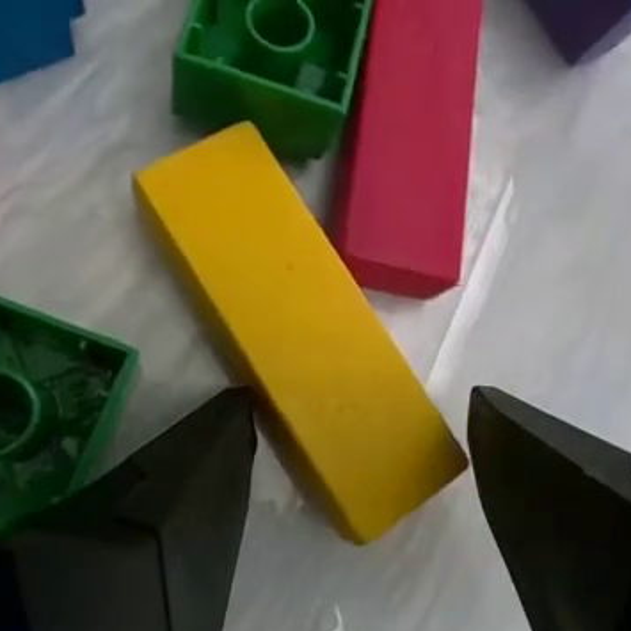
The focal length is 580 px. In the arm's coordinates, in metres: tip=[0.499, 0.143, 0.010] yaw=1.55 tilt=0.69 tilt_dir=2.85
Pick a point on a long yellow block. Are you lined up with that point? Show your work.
Long yellow block: at (288, 329)
Spot straight below the gripper: (350, 419)
Offset right in the picture ≈ -0.014 m
Offset up in the picture ≈ 0.014 m
Picture right, in the arm's axes = (cos(yaw), sin(yaw)) = (cos(1.55), sin(1.55)) = (0.021, 1.000)
Picture up, in the arm's axes = (-sin(yaw), cos(yaw)) = (-1.000, 0.021)
Move = offset right × picture right + offset up × picture up = -0.014 × (0.021, 1.000) + 0.014 × (-1.000, 0.021) = (-0.014, -0.014) m
Goal = tip + move = (0.499, 0.143) + (-0.014, -0.014) = (0.485, 0.129) m
Distance to move = √((-0.014)² + (-0.014)²) = 0.01980 m
Lined up (within 0.02 m)? 0.01980 < 0.02, so yes
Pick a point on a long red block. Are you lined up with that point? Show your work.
Long red block: at (413, 144)
Spot straight below the gripper: (350, 419)
Offset right in the picture ≈ 0.011 m
Offset up in the picture ≈ 0.054 m
Picture right, in the arm's axes = (cos(yaw), sin(yaw)) = (cos(1.55), sin(1.55)) = (0.021, 1.000)
Picture up, in the arm's axes = (-sin(yaw), cos(yaw)) = (-1.000, 0.021)
Move = offset right × picture right + offset up × picture up = 0.011 × (0.021, 1.000) + 0.054 × (-1.000, 0.021) = (-0.054, 0.012) m
Goal = tip + move = (0.499, 0.143) + (-0.054, 0.012) = (0.445, 0.155) m
Distance to move = √((-0.054)² + 0.012²) = 0.055 m
Lined up (within 0.02 m)? 0.055 ≥ 0.02, so no
